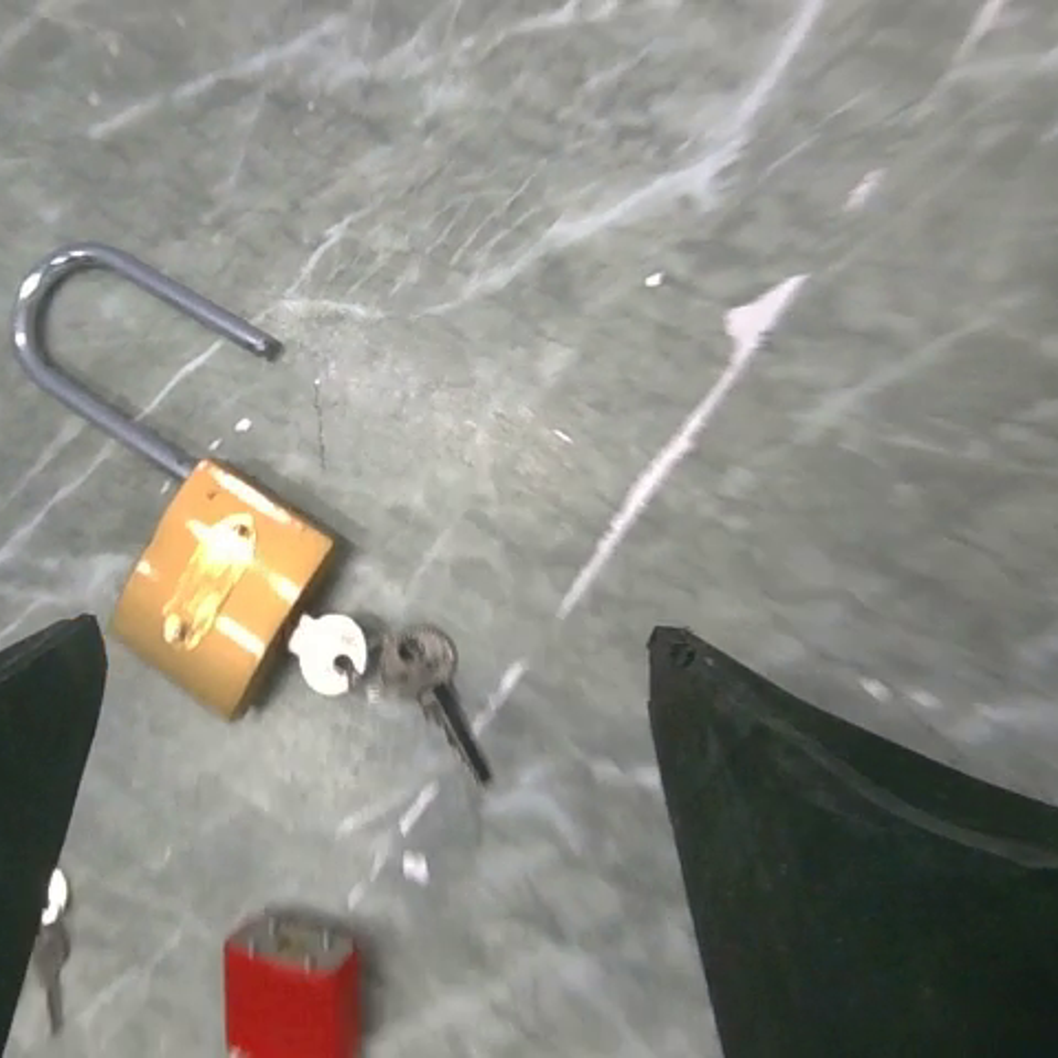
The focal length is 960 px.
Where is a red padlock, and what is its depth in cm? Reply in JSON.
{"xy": [294, 953], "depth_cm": 24.1}
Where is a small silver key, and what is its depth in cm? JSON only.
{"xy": [417, 666], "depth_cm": 25.0}
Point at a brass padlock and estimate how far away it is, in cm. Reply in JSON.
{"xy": [234, 560], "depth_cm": 25.0}
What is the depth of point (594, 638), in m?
0.240
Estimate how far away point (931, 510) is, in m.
0.219
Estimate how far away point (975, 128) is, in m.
0.218
